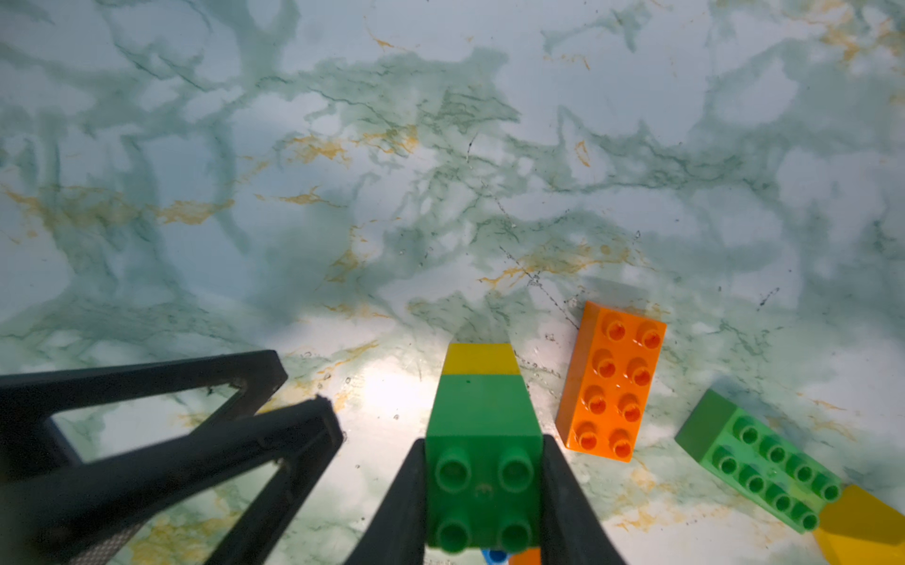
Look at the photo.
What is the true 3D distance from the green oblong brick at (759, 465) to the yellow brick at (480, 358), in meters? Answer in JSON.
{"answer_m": 0.143}
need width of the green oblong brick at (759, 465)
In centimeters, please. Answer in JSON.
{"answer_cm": 3.0}
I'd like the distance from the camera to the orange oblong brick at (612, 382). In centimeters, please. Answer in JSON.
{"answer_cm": 14.6}
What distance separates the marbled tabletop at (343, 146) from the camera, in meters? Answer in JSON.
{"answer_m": 0.153}
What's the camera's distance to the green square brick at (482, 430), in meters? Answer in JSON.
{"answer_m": 0.087}
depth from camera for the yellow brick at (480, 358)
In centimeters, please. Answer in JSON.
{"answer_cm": 14.2}
